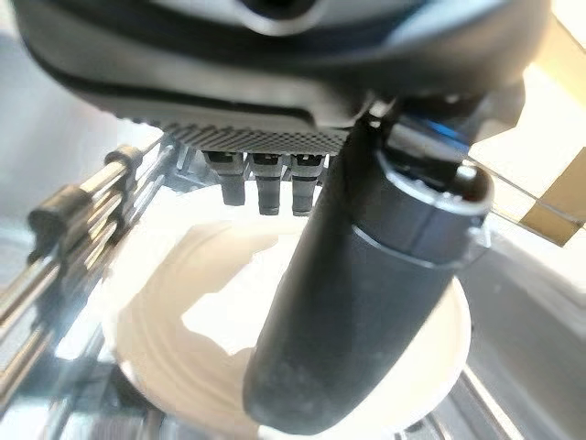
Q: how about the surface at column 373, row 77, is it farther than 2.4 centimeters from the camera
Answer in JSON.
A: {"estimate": true}
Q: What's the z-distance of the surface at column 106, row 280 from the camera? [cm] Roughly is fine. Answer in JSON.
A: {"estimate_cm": 13}
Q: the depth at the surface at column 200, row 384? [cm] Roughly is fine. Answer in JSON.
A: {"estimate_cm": 12}
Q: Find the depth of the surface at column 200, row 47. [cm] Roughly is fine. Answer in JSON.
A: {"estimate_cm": 4}
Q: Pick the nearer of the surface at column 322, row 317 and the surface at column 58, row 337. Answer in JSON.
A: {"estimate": "surface at column 322, row 317"}
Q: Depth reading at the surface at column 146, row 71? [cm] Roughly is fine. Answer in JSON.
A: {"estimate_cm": 5}
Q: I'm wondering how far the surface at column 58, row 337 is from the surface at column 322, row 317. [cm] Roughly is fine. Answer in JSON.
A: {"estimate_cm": 14}
